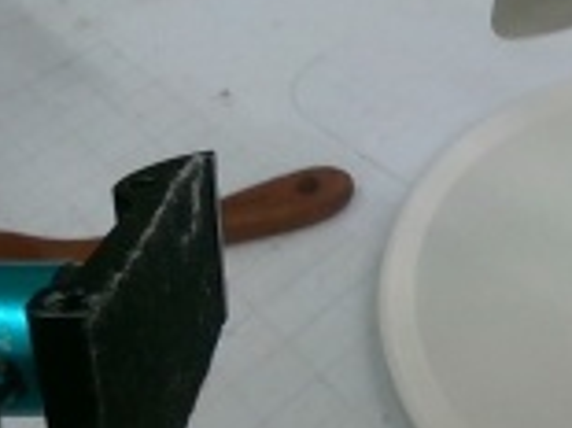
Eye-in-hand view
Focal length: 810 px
Estimate depth: the point at (389, 234). Measure in inches. Leave out the unit.
=> 11.6
Distance of the point at (234, 167) from the lens, in inches? Leave out the unit.
=> 14.1
Is the point at (134, 237) out past 6.3in from the camera?
=> no
Tell me how far into the scene the point at (182, 326) sits, measured from the camera. Measure in inches. Leave out the unit.
=> 3.6
Find the depth of the point at (415, 322). Measure in inches. Leave out the unit.
=> 10.5
